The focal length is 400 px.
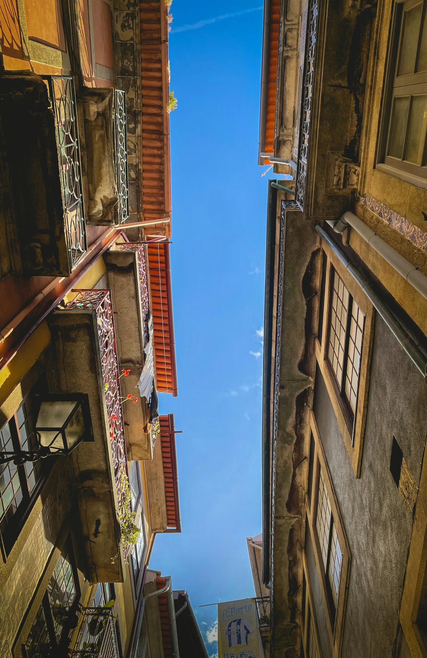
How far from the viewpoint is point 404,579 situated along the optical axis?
470 centimetres

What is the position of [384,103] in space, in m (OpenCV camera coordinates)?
(2.38, -3.13, 5.57)

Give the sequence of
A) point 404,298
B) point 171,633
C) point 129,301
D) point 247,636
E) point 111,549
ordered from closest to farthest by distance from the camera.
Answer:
1. point 404,298
2. point 111,549
3. point 129,301
4. point 247,636
5. point 171,633

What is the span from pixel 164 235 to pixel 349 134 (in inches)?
280

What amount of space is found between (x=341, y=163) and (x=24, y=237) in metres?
5.16

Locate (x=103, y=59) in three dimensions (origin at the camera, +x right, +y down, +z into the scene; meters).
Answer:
(-2.57, -6.32, 9.41)

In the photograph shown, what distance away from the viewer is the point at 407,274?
4.34 metres

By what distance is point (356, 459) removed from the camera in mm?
6840

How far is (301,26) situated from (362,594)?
12316mm

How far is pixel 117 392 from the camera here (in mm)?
8500

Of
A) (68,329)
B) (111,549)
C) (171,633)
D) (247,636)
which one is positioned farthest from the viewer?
(171,633)

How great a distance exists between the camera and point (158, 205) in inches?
476

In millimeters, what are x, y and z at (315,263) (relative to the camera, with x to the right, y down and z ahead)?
(2528, -1635, 9945)

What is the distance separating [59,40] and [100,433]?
6.98m

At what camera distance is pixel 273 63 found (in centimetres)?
1230

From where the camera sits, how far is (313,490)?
10.8 metres

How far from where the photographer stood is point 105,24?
31.2 ft

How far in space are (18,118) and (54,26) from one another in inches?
104

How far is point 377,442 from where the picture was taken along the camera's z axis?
5938 mm

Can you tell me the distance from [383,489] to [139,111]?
412 inches

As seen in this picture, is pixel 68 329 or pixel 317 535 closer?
pixel 68 329
